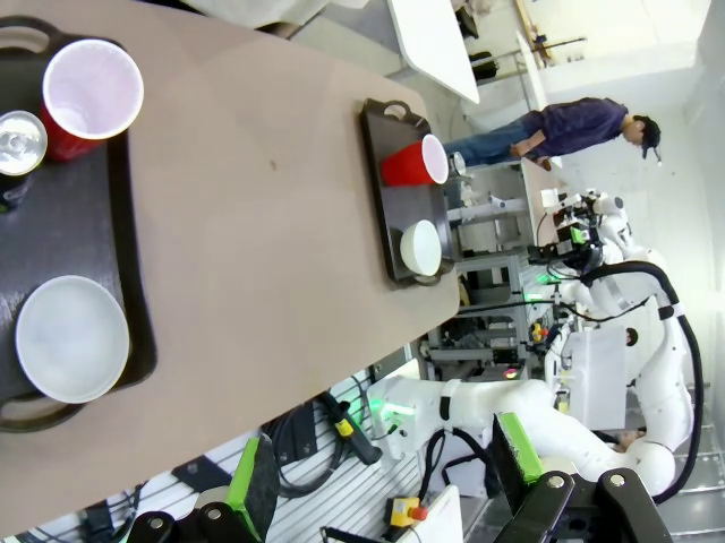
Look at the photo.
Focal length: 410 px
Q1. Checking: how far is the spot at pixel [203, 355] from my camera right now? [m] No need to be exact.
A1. 0.47 m

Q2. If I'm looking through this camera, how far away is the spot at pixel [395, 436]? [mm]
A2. 948 mm

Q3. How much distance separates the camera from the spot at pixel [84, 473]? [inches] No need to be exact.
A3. 13 in

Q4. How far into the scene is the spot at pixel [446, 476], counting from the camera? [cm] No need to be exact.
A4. 234 cm

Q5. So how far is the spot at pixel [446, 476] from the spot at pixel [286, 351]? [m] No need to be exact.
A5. 2.20 m

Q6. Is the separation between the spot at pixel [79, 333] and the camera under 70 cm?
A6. Yes

